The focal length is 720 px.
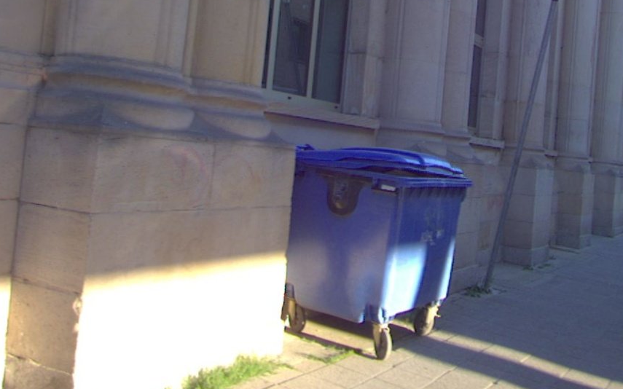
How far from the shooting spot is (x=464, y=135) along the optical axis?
7.35 metres

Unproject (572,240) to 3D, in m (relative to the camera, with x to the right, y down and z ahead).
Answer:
(4.49, 0.75, 12.17)

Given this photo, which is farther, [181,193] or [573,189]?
[573,189]

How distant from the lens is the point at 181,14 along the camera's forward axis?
12.4 feet

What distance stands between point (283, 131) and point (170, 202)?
1.83 metres

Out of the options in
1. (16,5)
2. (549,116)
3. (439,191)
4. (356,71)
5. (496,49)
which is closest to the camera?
(16,5)

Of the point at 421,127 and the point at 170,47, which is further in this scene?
the point at 421,127

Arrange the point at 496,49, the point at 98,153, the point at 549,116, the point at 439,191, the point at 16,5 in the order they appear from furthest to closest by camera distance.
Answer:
the point at 549,116 → the point at 496,49 → the point at 439,191 → the point at 16,5 → the point at 98,153

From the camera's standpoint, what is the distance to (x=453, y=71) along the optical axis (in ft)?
23.7

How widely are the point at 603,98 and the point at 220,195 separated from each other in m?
12.8

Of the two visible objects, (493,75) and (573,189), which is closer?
(493,75)

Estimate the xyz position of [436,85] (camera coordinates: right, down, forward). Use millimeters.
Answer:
(1188, -991, 6701)

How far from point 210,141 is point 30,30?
106 centimetres

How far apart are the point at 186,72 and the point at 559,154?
9711 mm

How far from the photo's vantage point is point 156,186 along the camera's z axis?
11.9 ft

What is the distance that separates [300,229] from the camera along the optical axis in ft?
16.9

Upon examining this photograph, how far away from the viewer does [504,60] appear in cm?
977

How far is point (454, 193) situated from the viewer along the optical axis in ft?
17.2

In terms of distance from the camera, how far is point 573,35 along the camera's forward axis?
1215 centimetres

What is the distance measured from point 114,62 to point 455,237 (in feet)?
9.92

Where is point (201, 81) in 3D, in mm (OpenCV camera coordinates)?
(-631, -631, 4174)

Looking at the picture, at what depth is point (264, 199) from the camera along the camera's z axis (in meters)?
4.41

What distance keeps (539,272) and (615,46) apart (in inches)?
286
